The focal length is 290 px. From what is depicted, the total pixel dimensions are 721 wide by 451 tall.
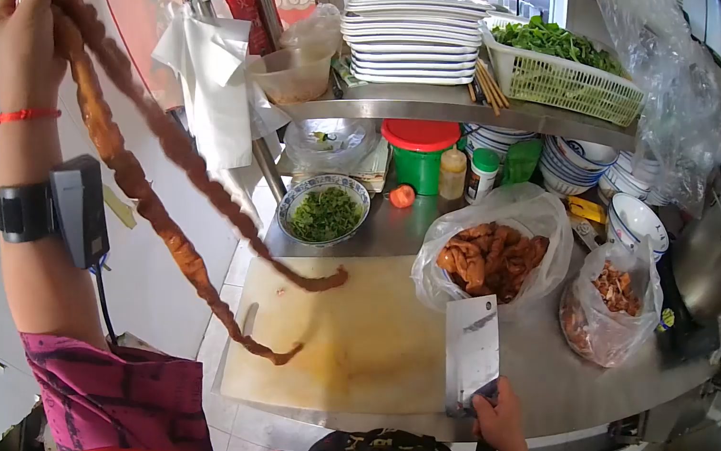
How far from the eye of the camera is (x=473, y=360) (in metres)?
0.383

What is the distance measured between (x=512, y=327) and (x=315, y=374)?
375 mm

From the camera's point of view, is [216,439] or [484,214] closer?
[484,214]

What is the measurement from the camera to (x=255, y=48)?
0.583 metres

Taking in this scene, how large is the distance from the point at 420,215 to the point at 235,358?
22.80 inches

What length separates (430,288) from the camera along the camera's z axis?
514mm

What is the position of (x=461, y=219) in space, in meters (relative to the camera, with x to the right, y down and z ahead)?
(0.175, -0.011, 0.486)

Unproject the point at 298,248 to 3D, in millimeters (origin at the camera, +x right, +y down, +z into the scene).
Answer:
(-149, 56, 701)

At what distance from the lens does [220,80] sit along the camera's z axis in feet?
1.286

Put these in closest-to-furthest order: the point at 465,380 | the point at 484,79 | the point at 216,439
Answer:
the point at 465,380 < the point at 484,79 < the point at 216,439

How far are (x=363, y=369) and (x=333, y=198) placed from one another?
38.4 centimetres

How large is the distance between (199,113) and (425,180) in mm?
538

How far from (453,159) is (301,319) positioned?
1.458 ft

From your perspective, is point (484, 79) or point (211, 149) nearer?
point (211, 149)

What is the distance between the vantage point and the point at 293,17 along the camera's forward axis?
64.3 centimetres

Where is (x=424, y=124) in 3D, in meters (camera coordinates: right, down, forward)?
(0.154, -0.236, 0.655)

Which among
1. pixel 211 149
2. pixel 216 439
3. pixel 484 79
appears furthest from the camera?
pixel 216 439

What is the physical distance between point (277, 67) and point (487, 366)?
653mm

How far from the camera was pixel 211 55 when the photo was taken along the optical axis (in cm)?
37.5

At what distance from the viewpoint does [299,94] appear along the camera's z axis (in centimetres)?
48.3

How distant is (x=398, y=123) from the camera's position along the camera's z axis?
2.189ft

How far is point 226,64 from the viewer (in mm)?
386
